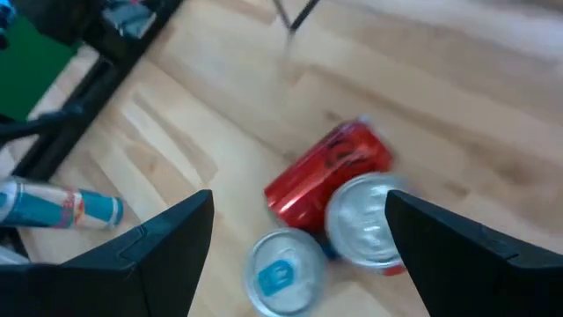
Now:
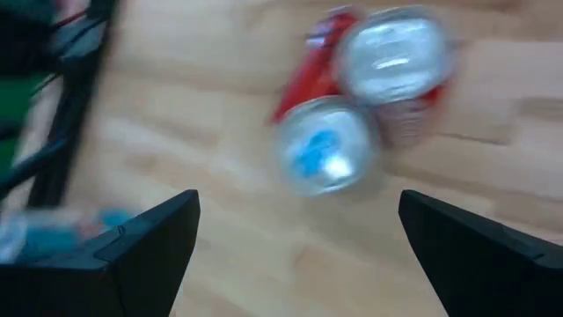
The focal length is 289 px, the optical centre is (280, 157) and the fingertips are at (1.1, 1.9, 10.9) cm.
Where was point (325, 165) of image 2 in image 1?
[276, 293]
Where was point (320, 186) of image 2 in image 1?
[265, 307]
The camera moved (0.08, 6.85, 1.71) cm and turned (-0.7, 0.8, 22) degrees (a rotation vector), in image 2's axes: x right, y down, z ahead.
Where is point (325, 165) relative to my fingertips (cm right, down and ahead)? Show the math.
Same point in image 1: (276, 293)
Lens distortion: small
Without the rotation = (276, 293) rotated by (0.7, -0.8, -22) degrees = (322, 281)
Parallax in y = 281 - 165 = 116 px
Pixels from centre = 281 - 157 = 124 px
Depth = (focal length * move down - pixels from centre * move ahead) / parallax = (289 * 6.85 - 124 * 1.71) / 116 = (1979.65 - 212.04) / 116 = 1767.61 / 116 = 15.2 cm
Right of the camera = (x - centre x) * depth / focal length = (325 - 280) * 15.2 / 289 = 2.4 cm
Down from the camera = (y - centre y) * depth / focal length = (165 - 157) * 15.2 / 289 = 0.4 cm
Offset = (right, down, depth) - fingertips = (2.4, 0.4, 15.2) - (1.1, 1.9, 10.9) = (1.3, -1.5, 4.3) cm
Between the fingers? no
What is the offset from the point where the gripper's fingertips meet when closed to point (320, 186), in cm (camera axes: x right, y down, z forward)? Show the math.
Same point in image 1: (265, 307)
Lens distortion: small
Without the rotation = (265, 307) rotated by (0.7, -0.8, -22) degrees = (317, 298)
Parallax in y = 298 - 186 = 112 px
Pixels from centre = 298 - 157 = 141 px
Depth = (focal length * move down - pixels from centre * move ahead) / parallax = (289 * 6.85 - 141 * 1.71) / 112 = (1979.65 - 241.11) / 112 = 1738.54 / 112 = 15.5 cm
Right of the camera = (x - centre x) * depth / focal length = (320 - 280) * 15.5 / 289 = 2.1 cm
Down from the camera = (y - centre y) * depth / focal length = (186 - 157) * 15.5 / 289 = 1.6 cm
Offset = (right, down, depth) - fingertips = (2.1, 1.6, 15.5) - (1.1, 1.9, 10.9) = (1.0, -0.3, 4.6) cm
Between the fingers? no
